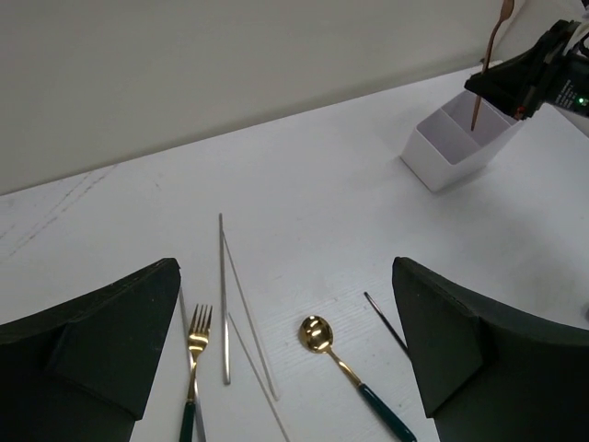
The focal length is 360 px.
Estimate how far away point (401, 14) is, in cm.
59.7
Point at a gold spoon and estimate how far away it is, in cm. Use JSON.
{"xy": [316, 333], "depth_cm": 44.9}
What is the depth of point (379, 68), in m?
0.69
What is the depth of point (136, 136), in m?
0.54
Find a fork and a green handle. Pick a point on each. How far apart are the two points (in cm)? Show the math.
Fork: pixel (199, 331), depth ≈ 44.4 cm
Green handle: pixel (389, 418), depth ≈ 41.3 cm
Offset across the image ≈ 24.6 cm
Depth offset = 44.4 − 41.3 = 3.1 cm
Total distance = √(offset across the image² + depth offset²) = √(24.6² + 3.1²) = 24.8 cm
